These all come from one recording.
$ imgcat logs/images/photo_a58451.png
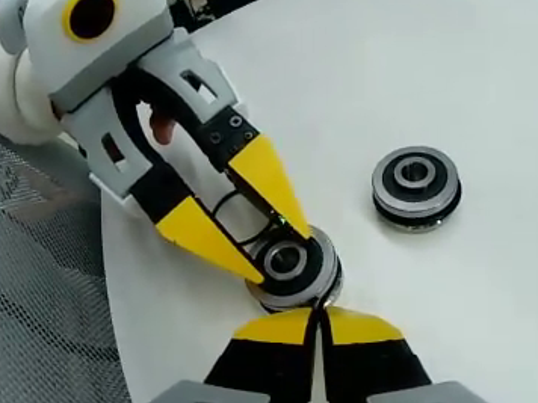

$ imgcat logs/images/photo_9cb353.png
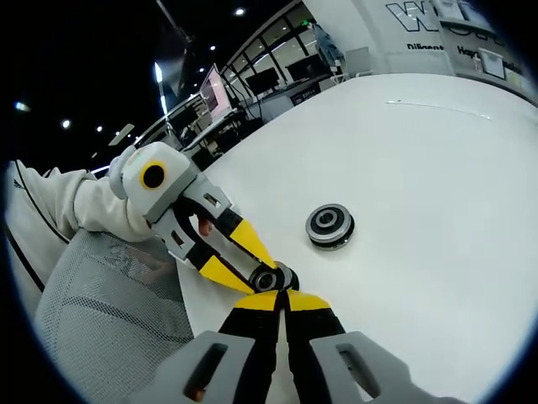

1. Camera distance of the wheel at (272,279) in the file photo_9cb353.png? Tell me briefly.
13.4 cm from the camera.
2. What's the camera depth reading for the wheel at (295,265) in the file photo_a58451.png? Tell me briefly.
Estimated at 13.2 cm.
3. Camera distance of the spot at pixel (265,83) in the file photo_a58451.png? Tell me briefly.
Estimated at 28.7 cm.
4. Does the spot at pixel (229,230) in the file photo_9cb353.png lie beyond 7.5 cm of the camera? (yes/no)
yes
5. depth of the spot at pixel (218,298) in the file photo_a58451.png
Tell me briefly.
Around 15.8 cm.
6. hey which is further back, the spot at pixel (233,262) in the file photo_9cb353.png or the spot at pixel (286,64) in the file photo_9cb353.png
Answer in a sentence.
It's the spot at pixel (286,64) in the file photo_9cb353.png.
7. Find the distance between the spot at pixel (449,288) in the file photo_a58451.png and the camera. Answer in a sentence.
The camera is 11.5 cm from the spot at pixel (449,288) in the file photo_a58451.png.
